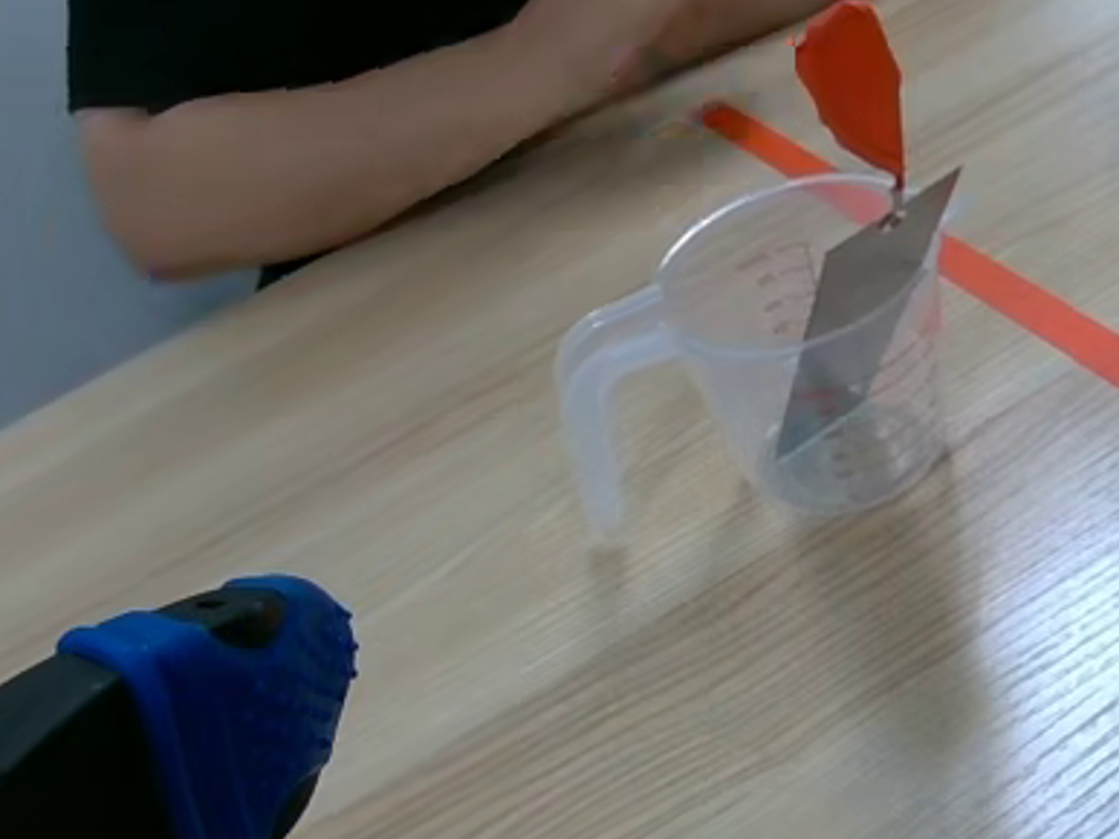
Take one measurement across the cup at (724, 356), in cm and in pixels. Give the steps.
Physical size ≈ 12.2 cm
Edges: (560, 374), (937, 333)
Size in the image = √((937 - 560)² + (374 - 333)²) = 379 px
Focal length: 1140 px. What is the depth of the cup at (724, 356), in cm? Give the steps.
Distance = focal length × physical size / size in the image = 1140 × 12.2 / 379 = 36.7 cm
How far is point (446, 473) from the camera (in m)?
0.484
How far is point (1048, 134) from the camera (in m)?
0.519
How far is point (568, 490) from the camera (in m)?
0.453
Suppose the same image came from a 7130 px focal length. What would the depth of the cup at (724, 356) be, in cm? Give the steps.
Distance = focal length × physical size / size in the image = 7130 × 12.2 / 379 = 229.5 cm
